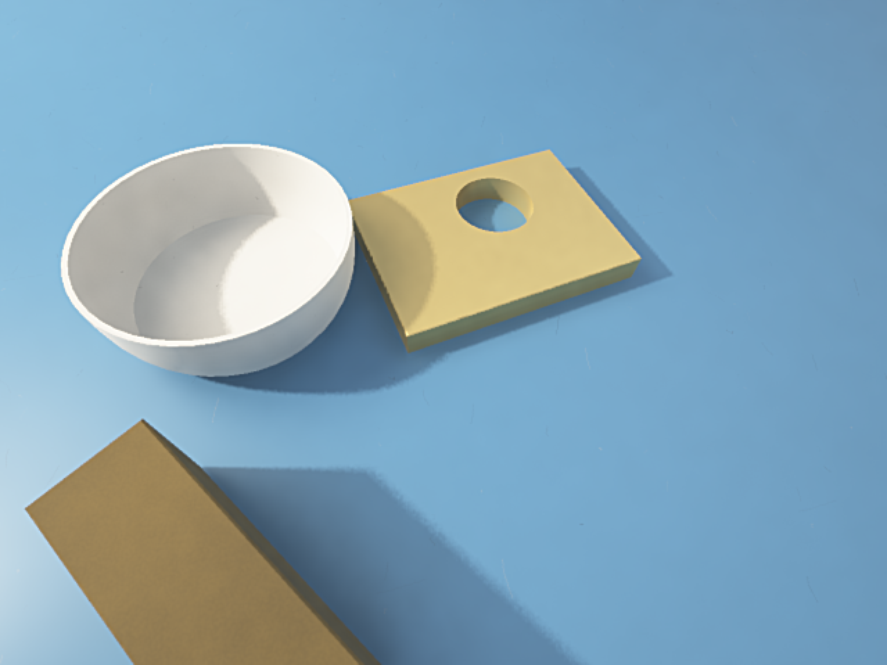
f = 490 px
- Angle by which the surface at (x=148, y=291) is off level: 0 deg
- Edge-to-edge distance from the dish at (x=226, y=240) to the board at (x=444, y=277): 0.7 centimeters
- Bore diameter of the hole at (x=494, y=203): 4.4 centimeters
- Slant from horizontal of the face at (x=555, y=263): 0 deg
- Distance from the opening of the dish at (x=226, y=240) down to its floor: 4.0 centimeters
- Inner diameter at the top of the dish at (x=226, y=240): 12.0 centimeters
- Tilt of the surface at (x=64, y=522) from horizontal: 0 deg
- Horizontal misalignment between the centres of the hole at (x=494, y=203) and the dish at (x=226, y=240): 14.5 centimeters
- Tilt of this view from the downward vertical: 33 deg
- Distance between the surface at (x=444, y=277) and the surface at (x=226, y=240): 12.6 centimeters
